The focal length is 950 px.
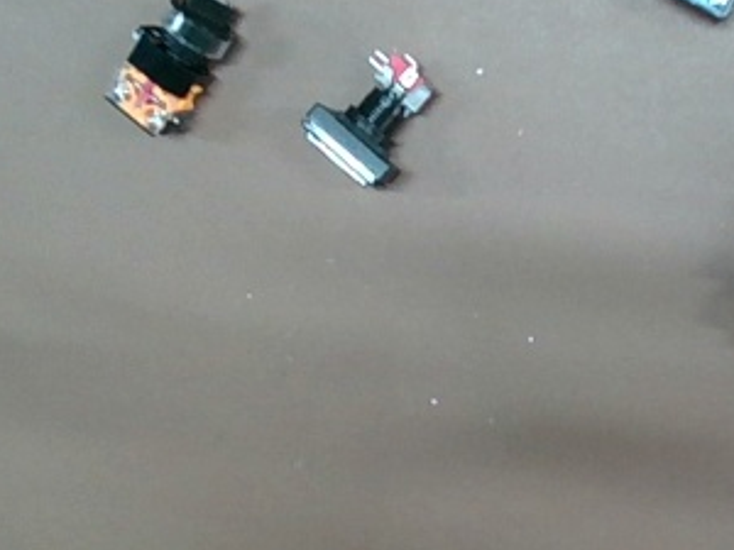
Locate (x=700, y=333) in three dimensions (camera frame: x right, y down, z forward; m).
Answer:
(0.180, 0.031, 0.491)

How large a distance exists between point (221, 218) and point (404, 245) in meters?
0.106

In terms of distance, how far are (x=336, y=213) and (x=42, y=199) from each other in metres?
0.175

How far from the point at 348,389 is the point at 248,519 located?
0.109 metres

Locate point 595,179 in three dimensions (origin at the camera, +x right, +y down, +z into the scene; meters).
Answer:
(0.121, -0.051, 0.495)

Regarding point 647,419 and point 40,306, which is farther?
point 40,306

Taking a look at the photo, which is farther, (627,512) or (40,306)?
(40,306)

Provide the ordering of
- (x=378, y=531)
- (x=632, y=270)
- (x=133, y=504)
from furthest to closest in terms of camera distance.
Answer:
(x=133, y=504) > (x=378, y=531) > (x=632, y=270)

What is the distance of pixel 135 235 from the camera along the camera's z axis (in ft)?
1.886

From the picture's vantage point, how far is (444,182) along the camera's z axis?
1.700 feet

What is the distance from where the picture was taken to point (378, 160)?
49.6 cm

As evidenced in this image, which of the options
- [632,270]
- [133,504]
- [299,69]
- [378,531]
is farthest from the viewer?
[133,504]

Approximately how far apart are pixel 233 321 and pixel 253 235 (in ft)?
0.171

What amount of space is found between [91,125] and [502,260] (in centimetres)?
24.3

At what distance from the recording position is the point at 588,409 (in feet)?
1.693

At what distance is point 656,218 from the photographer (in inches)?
19.23

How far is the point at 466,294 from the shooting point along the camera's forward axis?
525mm

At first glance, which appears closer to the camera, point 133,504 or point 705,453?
point 705,453

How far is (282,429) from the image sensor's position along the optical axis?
0.571 meters

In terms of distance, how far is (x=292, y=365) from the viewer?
562mm

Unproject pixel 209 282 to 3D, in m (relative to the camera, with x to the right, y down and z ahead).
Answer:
(-0.088, 0.005, 0.568)

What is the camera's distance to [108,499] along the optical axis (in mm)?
613

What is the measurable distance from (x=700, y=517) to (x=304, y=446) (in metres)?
0.235
